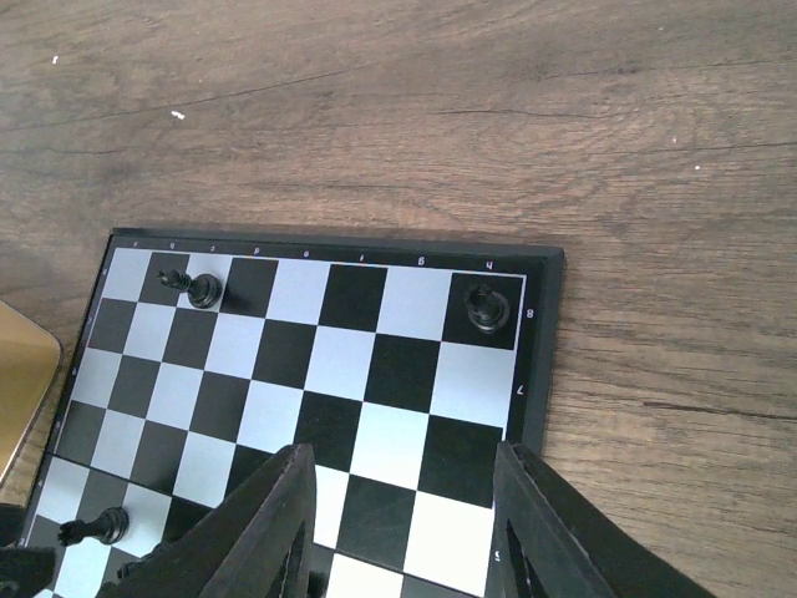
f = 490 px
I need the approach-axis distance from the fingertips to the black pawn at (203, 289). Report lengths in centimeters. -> 16.2 cm
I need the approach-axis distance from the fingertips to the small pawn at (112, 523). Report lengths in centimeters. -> 9.9 cm
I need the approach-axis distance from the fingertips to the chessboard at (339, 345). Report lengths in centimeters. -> 12.7 cm
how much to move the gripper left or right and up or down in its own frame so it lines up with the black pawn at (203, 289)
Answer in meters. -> Left by 0.106 m, down by 0.033 m
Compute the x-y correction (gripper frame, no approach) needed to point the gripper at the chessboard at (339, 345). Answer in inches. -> Left by 1.2 in, down by 1.8 in
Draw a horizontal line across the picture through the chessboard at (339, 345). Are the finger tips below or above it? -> Below
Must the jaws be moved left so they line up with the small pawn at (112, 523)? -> Yes
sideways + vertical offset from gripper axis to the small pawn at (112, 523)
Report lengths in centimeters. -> Left by 14.7 cm, down by 13.5 cm
